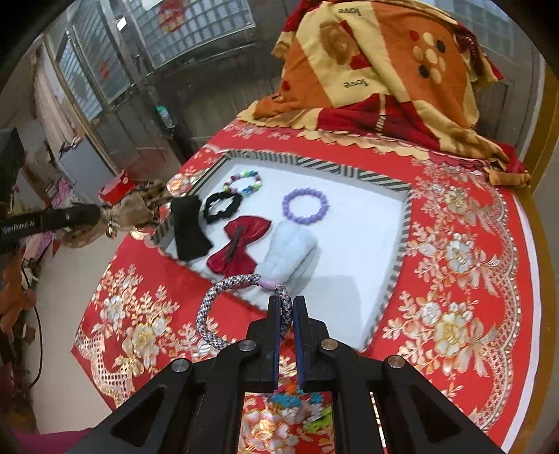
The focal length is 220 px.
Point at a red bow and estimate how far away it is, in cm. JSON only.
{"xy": [231, 261], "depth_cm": 26.1}
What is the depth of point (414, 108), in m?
0.325
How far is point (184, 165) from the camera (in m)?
0.436
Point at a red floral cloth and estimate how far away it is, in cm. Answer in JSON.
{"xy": [458, 313], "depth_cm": 18.4}
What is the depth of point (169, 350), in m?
0.232
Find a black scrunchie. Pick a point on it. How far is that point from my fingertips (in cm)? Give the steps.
Where the fingertips would meet: pixel (283, 307), depth ≈ 12.9 cm
Black scrunchie: pixel (226, 213), depth ≈ 32.0 cm
Ahead = object depth − fingertip depth = 32.0 − 12.9 = 19.1 cm
Right of the fingertips ≈ -8.6 cm
Down from the fingertips ≈ -8.9 cm
Straight-line distance = √(ahead² + right² + down²) = √(19.1² + (-8.6)² + (-8.9)²) = 22.8 cm
